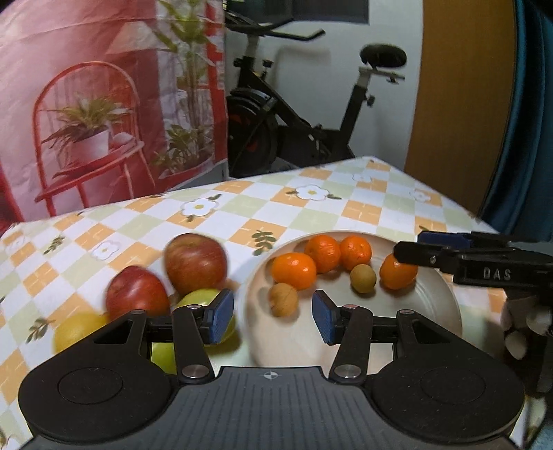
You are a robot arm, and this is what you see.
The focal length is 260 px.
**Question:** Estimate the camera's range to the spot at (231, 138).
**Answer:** Roughly 135.5 cm.

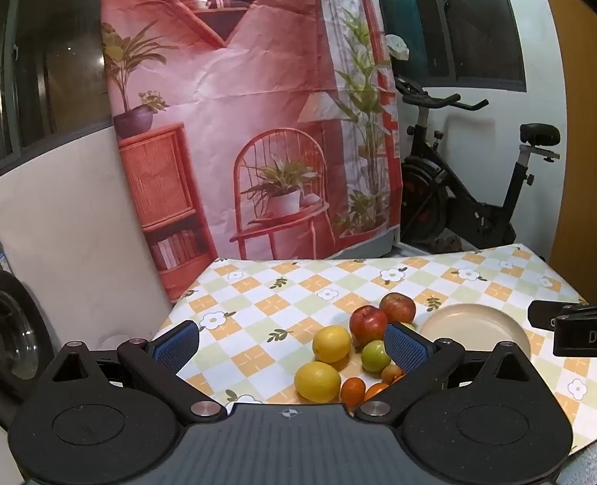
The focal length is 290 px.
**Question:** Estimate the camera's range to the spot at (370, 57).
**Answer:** Roughly 113.5 cm.

